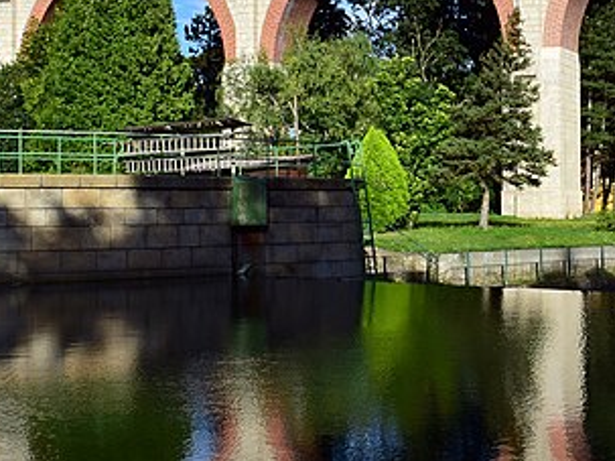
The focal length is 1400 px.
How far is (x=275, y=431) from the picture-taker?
8675 millimetres

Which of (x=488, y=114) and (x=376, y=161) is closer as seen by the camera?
(x=376, y=161)

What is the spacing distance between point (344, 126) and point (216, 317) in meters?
21.5

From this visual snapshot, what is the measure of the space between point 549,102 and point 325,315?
2291 cm

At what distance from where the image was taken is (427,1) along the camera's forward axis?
174 feet

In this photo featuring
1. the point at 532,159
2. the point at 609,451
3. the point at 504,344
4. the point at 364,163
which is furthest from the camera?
the point at 532,159

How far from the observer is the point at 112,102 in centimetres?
3593

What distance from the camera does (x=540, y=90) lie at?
37595 mm

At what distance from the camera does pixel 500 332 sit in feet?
46.5

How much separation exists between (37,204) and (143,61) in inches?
657

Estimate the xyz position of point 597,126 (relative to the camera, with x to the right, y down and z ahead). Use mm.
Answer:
(9911, -3532, 46998)

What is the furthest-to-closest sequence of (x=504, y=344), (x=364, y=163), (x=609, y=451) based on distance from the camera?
(x=364, y=163)
(x=504, y=344)
(x=609, y=451)

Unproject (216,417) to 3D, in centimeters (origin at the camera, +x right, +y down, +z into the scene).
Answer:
(-59, 121, 919)

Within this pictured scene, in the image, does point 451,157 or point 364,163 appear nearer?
point 364,163

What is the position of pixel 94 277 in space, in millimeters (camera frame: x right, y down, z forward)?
(-3084, 671, 20715)

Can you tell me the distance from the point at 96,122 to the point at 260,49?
6603mm

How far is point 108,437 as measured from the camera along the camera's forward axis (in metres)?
8.50

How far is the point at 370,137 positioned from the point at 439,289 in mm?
11784

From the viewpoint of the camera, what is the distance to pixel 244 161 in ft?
86.6

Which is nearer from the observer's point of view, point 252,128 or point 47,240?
point 47,240

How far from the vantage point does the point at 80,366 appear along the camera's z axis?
38.5 feet

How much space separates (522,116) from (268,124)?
685 cm

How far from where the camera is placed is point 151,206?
69.6 ft
